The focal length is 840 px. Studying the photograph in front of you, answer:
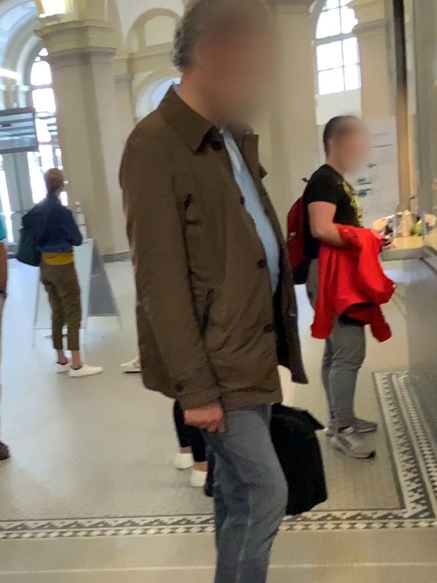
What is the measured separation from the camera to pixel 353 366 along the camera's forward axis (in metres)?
4.34

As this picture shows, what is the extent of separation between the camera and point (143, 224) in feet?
7.00

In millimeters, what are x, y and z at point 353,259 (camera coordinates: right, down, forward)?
(670, -157, 4227)

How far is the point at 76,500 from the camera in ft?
13.0

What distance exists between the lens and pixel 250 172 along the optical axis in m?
2.31

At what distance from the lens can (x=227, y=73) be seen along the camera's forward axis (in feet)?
7.15

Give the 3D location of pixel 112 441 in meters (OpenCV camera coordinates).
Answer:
(-0.61, 0.87, 4.80)

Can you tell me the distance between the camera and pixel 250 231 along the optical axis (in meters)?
2.22

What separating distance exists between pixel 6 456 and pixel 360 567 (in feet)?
7.12

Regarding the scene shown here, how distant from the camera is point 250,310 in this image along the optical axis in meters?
2.20

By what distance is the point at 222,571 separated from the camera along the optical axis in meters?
2.22

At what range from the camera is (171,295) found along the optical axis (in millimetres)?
2140

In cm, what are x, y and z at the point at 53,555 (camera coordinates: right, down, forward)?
(-67, 107, 333)
